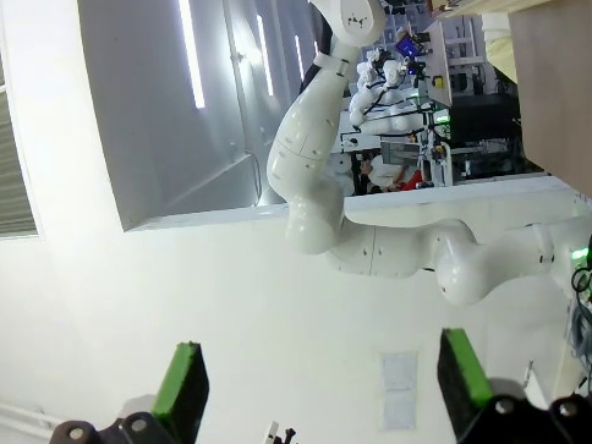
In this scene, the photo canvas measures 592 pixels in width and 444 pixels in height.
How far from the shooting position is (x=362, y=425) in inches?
88.28

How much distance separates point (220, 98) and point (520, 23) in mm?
2995

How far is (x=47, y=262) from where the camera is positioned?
2370 mm

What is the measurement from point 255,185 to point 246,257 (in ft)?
6.952

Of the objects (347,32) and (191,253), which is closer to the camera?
(347,32)

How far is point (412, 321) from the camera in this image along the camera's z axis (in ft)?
6.542

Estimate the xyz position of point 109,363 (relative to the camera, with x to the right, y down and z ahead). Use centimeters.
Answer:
(-115.1, 88.7, 248.9)

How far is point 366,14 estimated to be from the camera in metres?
0.655

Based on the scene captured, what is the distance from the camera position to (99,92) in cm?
211.0

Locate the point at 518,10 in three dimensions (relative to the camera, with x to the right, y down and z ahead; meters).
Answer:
(0.490, -0.460, 0.810)

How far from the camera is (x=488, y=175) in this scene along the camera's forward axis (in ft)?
10.590

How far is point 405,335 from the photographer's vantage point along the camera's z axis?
6.645 feet

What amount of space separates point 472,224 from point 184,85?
2180 mm

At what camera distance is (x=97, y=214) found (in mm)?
2203

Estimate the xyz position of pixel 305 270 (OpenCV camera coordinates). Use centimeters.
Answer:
(4.2, 22.5, 203.1)

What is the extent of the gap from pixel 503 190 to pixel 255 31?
3.329 meters

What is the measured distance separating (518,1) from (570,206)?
1.368m

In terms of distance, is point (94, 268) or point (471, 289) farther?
point (94, 268)

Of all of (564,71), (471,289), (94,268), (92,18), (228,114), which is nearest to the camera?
(564,71)

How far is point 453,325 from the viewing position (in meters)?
1.960

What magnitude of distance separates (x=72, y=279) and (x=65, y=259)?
0.123 metres

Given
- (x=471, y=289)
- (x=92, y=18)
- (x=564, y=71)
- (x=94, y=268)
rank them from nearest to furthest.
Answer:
(x=564, y=71) < (x=471, y=289) < (x=92, y=18) < (x=94, y=268)

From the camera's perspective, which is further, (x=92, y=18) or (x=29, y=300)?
(x=29, y=300)
